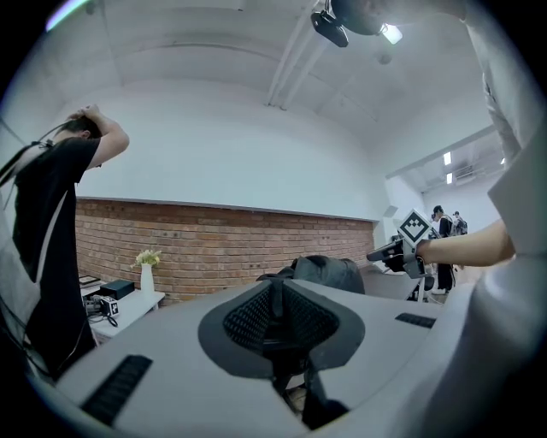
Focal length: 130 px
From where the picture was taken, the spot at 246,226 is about 1.06 m away.
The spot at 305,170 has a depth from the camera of 1.26 m.
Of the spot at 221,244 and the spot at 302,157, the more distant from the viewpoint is the spot at 302,157.
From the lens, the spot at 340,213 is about 1.34 m away.
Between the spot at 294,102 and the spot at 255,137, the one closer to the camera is the spot at 255,137.
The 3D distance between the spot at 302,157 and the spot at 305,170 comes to 0.16 m.
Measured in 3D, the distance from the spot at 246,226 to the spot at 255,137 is 0.86 m.
